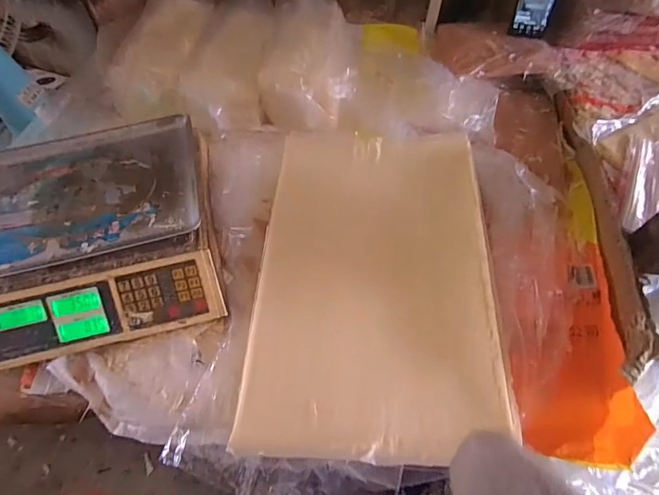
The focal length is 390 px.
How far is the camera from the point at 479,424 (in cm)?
46.5

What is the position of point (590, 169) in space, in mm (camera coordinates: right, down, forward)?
(422, -126, 618)

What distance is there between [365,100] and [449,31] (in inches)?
11.82

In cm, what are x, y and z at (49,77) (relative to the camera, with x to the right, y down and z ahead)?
(-64.9, -39.6, 89.0)

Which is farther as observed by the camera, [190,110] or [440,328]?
[190,110]

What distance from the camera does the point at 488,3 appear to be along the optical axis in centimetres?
99.7

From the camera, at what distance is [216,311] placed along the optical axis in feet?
1.769

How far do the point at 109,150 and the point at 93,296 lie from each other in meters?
0.231

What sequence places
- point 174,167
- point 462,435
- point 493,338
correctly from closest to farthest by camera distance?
point 462,435 → point 493,338 → point 174,167

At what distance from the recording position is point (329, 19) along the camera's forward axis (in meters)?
0.697

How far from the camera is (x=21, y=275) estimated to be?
1.666 feet

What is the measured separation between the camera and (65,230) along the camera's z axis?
1.714 ft

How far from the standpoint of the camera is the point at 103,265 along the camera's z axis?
20.29 inches

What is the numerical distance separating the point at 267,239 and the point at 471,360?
0.335 meters

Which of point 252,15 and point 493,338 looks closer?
point 493,338

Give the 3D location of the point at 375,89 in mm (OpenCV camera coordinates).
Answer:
(90, -311, 750)

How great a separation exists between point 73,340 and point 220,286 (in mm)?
205

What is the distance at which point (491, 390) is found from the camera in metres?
0.485

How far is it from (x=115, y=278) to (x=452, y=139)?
583 millimetres

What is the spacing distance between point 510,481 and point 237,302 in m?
0.448

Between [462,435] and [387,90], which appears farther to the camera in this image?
[387,90]

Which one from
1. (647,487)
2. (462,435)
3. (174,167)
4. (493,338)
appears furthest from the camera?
(647,487)

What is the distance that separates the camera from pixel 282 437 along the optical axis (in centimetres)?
46.5
